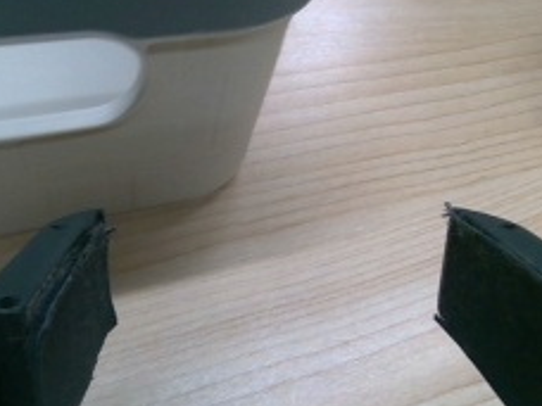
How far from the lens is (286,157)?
201 mm

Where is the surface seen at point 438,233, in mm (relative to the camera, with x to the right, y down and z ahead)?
(60, 11, 192)

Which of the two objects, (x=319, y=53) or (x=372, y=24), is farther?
(x=372, y=24)

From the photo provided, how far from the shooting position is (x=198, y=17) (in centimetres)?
10.4

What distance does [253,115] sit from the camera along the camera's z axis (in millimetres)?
157

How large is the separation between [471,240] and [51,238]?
7.3 cm

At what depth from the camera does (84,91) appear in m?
0.207

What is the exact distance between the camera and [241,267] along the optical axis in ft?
0.548

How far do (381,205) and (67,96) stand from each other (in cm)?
13.1

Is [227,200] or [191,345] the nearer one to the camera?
[191,345]

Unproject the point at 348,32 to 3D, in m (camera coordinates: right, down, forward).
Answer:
(0.037, -0.085, 0.261)

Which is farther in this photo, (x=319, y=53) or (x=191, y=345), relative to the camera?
(x=319, y=53)

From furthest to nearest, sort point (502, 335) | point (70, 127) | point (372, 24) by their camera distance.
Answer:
point (372, 24) > point (70, 127) > point (502, 335)

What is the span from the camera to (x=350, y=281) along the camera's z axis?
172 mm

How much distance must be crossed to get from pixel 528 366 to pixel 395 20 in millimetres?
230

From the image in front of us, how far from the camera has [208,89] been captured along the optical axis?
133 mm

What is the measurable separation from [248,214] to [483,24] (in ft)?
0.624

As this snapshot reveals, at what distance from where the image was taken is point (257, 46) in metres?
0.128

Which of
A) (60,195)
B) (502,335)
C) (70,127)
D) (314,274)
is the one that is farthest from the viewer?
(314,274)

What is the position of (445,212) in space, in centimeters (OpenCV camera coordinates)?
(6.4, 0.4, 19.9)

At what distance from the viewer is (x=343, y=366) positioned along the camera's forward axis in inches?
6.04

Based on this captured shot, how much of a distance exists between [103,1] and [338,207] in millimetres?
119
